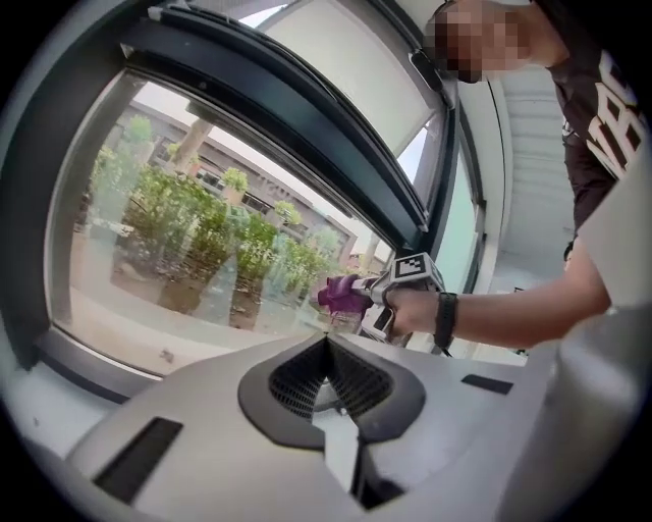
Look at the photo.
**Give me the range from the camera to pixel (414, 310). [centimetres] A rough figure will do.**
20 cm.

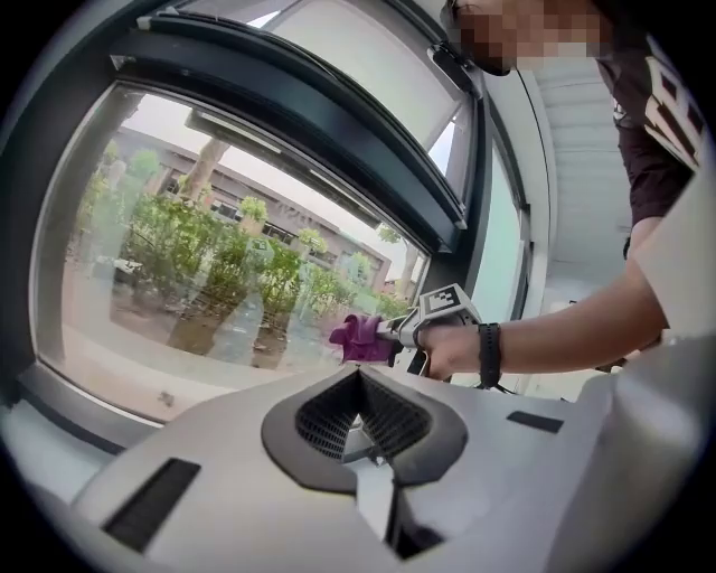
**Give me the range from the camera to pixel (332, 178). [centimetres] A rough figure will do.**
28 cm.

